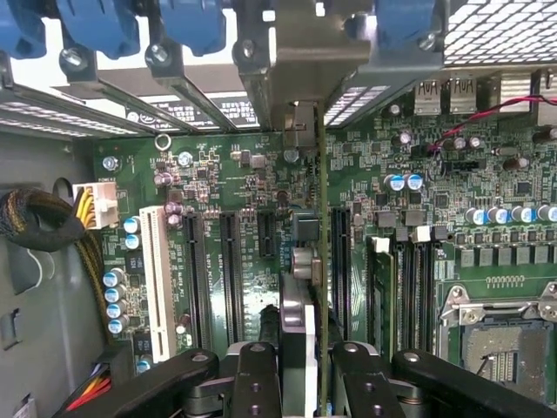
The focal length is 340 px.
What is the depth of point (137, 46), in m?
0.07
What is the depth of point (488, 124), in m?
0.18
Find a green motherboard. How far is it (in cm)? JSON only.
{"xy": [217, 174], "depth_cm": 18.9}
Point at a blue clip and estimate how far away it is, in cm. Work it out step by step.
Position in the image: (197, 23)
Opposite edges: (164, 28), (225, 28)
Apparent span = 225 - 164 = 61 px
True span: about 1.2 cm
Distance = focal length * true span / apparent span = 340 * 1.2 / 61 = 6.7 cm
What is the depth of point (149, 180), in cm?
19.0
